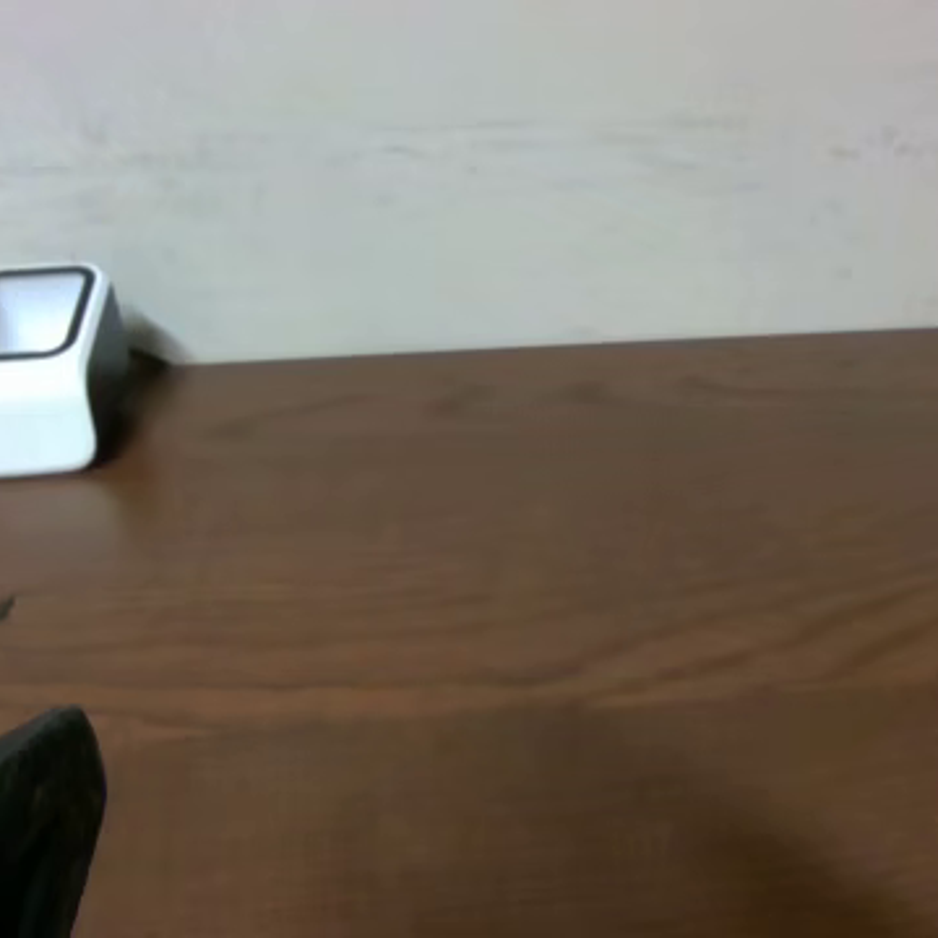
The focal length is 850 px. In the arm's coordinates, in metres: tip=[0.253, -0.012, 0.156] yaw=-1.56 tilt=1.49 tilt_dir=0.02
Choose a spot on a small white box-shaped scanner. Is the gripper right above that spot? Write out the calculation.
Small white box-shaped scanner: pixel (24, 379)
Going straight down, the gripper lands: below the image
Gap right in the image ≈ -0.268 m
Gap up in the image ≈ 0.349 m
Image right, in the arm's axes = (cos(yaw), sin(yaw)) = (cos(-1.56), sin(-1.56)) = (0.011, -1.000)
Image up, in the arm's axes = (-sin(yaw), cos(yaw)) = (1.000, 0.011)
Move = gap right × image right + gap up × image up = -0.268 × (0.011, -1.000) + 0.349 × (1.000, 0.011) = (0.346, 0.272) m
Goal = tip + move = (0.253, -0.012) + (0.346, 0.272) = (0.599, 0.260) m
Length of the move = √(0.346² + 0.272²) = 0.440 m
Lined up (within 0.02 m)? 0.440 ≥ 0.02, so no
